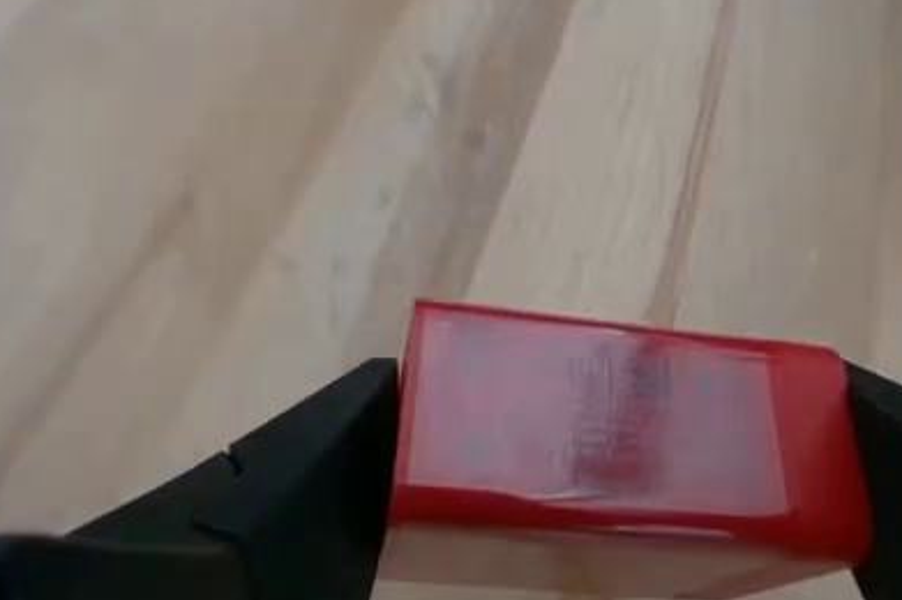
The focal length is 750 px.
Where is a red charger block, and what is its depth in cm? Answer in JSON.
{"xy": [630, 455], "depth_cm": 8.6}
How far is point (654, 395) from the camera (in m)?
0.09
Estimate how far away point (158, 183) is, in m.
0.17
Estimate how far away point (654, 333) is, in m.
0.10
